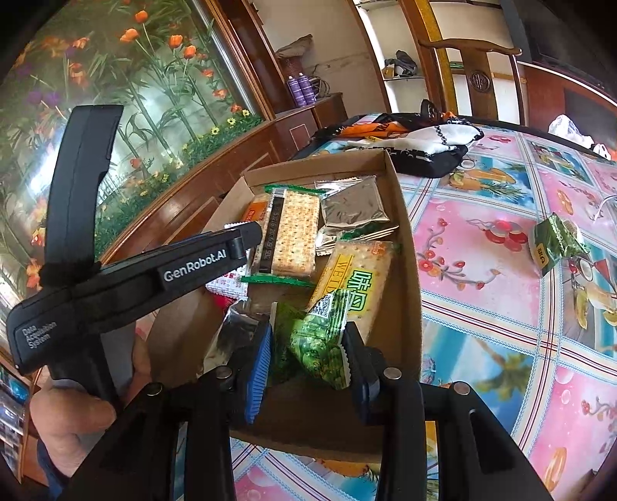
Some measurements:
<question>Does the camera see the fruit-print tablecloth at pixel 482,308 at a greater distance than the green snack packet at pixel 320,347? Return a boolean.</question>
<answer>True</answer>
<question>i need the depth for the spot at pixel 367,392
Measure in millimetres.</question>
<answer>About 69 millimetres</answer>
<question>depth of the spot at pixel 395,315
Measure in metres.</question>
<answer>About 0.143 metres</answer>
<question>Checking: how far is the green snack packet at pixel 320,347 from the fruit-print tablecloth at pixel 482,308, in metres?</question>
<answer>About 0.120 metres</answer>
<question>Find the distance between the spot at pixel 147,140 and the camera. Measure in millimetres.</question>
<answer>About 750 millimetres</answer>
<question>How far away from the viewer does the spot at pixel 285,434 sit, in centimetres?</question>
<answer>About 11.9 centimetres</answer>
